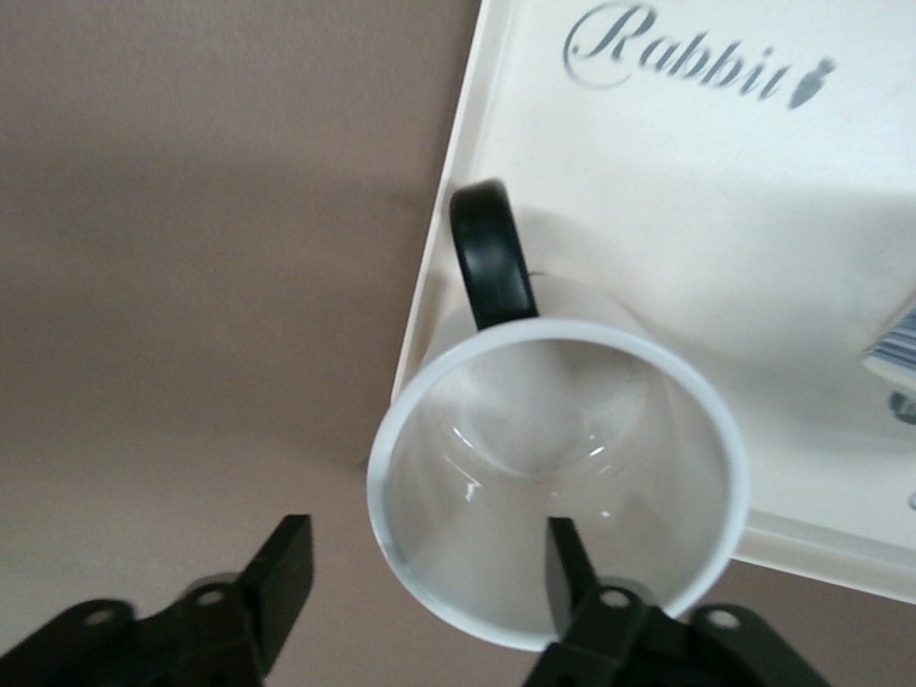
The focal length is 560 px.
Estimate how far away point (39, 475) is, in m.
0.251
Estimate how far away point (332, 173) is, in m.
0.203
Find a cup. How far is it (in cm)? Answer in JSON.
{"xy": [557, 478], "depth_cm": 22.5}
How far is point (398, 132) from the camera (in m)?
0.197
